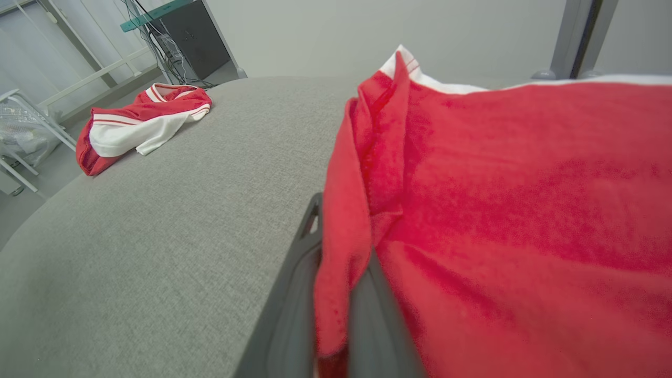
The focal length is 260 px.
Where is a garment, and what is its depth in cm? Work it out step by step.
Position in the image: (138, 126)
Edges: (75, 149), (207, 96)
Apparent size = sqrt((207 - 75)**2 + (149 - 96)**2) = 142 px
Physical size ~ 19.5 cm
Distance = focal length * physical size / apparent size = 260 * 19.5 / 142 = 35.7 cm
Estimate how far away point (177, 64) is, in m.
1.823
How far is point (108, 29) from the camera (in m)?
2.176
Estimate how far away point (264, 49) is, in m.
0.836
